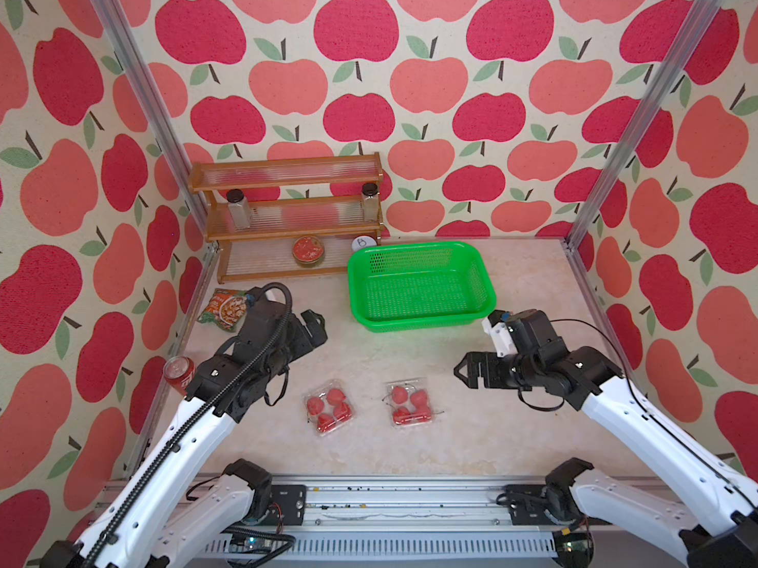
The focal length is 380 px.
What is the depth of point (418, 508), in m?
0.77
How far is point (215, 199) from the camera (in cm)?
109.7
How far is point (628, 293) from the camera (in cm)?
100.4
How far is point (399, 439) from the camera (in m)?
0.84
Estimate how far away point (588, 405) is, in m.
0.52
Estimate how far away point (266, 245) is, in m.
1.22
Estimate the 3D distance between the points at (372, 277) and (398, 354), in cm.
25.7
